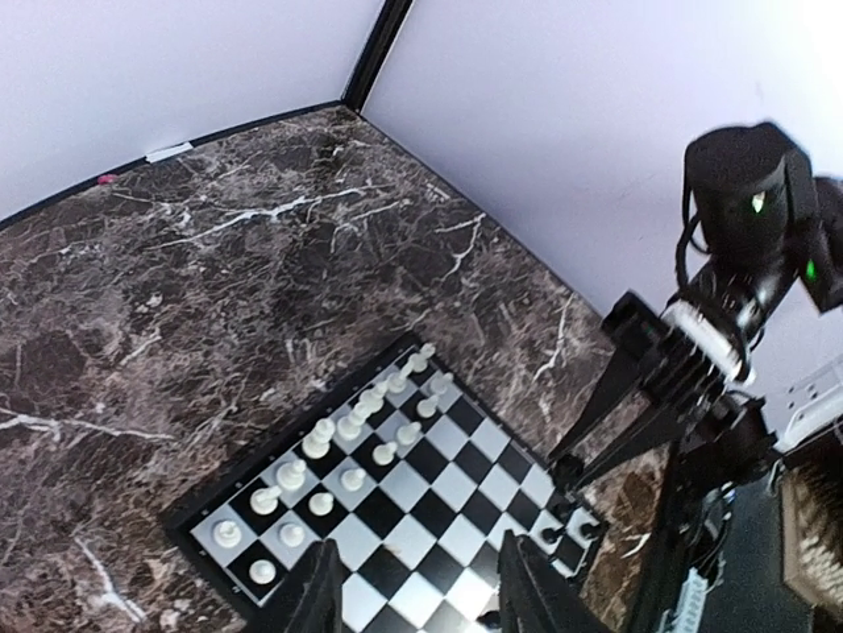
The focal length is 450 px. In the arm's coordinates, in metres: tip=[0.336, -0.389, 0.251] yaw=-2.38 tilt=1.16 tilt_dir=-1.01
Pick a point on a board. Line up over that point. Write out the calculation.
Board: at (416, 534)
Spot straight below the gripper: (271, 602)
Offset right in the picture ~ 0.102 m
Offset up in the picture ~ 0.060 m
Picture right, in the arm's axes = (cos(yaw), sin(yaw)) = (cos(-2.38), sin(-2.38)) = (-0.724, -0.690)
Picture up, in the arm's axes = (-sin(yaw), cos(yaw)) = (0.690, -0.724)
Move = offset right * picture right + offset up * picture up = 0.102 * (-0.724, -0.690) + 0.060 * (0.690, -0.724) = (-0.032, -0.114) m
New position = tip + move = (0.336, -0.389) + (-0.032, -0.114) = (0.304, -0.503) m
Length of the move = sqrt((-0.032)**2 + (-0.114)**2) = 0.118 m
Lined up to begin with (within 0.02 m)? 0.118 >= 0.02, so no
